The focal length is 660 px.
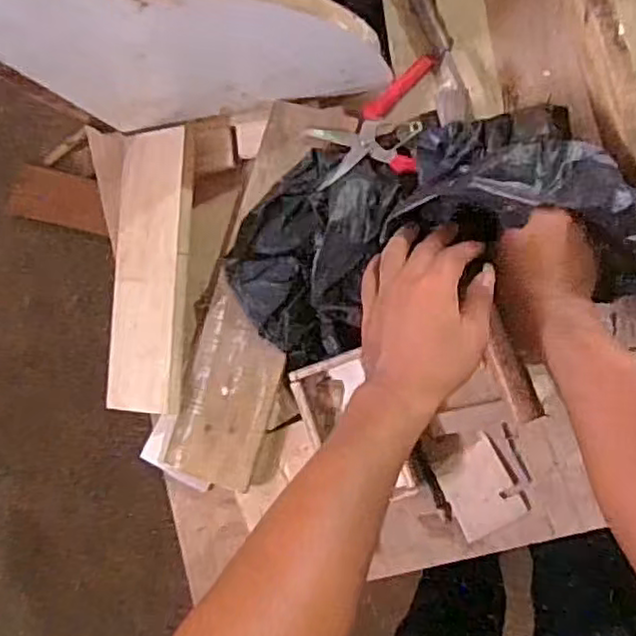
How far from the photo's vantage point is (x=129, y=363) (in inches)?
26.59

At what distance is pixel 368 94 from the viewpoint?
0.645 meters

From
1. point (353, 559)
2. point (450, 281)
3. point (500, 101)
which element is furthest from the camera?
point (500, 101)

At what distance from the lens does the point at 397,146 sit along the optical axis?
2.039 feet

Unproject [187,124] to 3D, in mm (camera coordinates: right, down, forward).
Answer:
(-127, -193, 649)

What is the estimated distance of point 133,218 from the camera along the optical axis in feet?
2.255

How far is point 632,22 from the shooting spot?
613 mm

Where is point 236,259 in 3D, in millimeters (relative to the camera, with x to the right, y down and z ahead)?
(-75, -58, 627)

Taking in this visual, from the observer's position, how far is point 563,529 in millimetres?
616

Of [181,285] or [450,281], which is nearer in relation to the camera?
[450,281]

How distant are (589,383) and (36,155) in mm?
1330

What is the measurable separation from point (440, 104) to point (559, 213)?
0.558 ft

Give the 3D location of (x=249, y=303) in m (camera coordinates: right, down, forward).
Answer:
(-0.063, -0.017, 0.631)

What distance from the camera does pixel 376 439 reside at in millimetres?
435

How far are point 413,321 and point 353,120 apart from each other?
26.6 centimetres

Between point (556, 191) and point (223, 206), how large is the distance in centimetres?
33.2

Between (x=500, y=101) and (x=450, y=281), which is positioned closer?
(x=450, y=281)

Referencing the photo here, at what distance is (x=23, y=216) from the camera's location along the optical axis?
150.9cm

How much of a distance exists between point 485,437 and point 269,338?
22.7cm

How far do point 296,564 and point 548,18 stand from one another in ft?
1.806

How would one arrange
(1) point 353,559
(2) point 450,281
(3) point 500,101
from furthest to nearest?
(3) point 500,101, (2) point 450,281, (1) point 353,559

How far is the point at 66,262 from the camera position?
156.3 cm

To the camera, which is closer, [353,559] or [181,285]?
[353,559]
